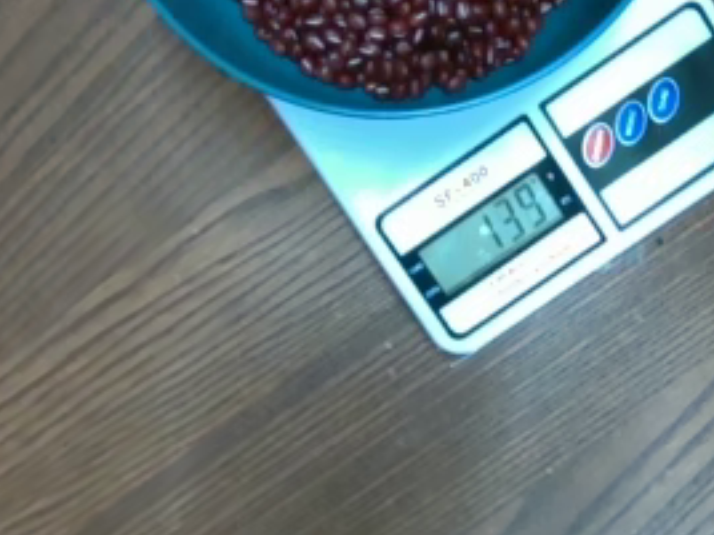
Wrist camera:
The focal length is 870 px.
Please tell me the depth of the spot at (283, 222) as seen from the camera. Roughly 34.7 cm.
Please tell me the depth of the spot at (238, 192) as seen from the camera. Roughly 34.9 cm.
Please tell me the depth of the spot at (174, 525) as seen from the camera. Roughly 34.7 cm.
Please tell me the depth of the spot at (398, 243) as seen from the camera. Roughly 32.2 cm.
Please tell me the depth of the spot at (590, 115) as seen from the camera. Roughly 31.6 cm.
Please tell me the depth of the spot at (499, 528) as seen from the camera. Roughly 33.5 cm.
